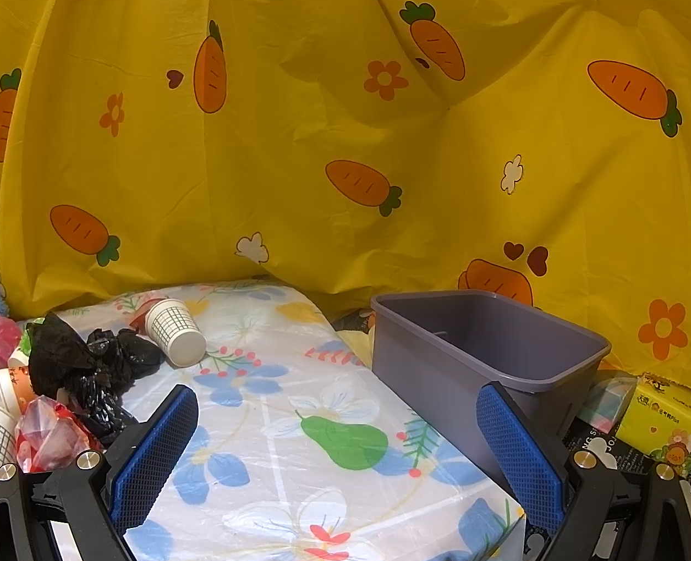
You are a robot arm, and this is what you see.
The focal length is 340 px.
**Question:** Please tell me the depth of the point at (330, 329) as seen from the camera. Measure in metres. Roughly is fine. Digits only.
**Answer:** 0.49

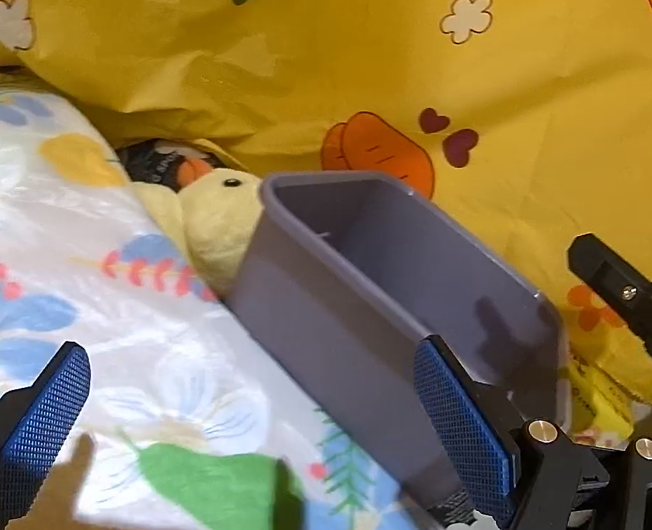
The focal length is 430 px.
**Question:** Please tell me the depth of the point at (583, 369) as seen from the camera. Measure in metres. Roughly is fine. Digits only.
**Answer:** 0.42

